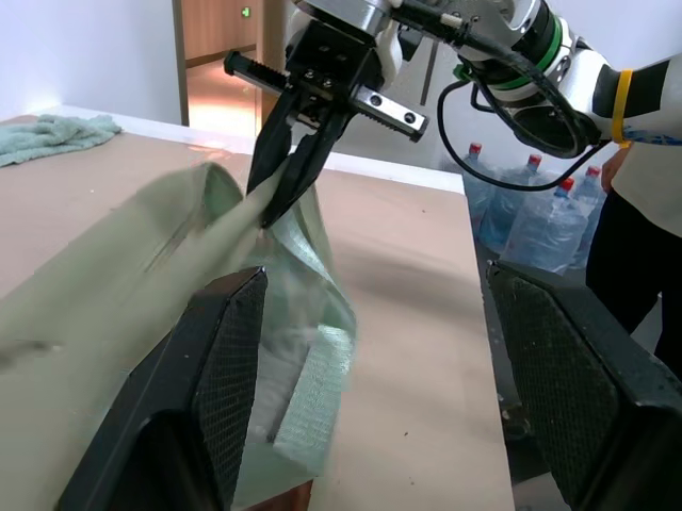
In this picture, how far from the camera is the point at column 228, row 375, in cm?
I'd estimate 7.2 centimetres.
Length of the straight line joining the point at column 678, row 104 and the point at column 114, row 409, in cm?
Close to 38.8 centimetres.
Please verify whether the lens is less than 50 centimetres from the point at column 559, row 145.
yes
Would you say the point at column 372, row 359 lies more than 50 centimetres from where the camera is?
no
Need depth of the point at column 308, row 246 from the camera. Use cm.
I'd say 25.1 centimetres.
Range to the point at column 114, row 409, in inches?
Looks like 2.3 inches.
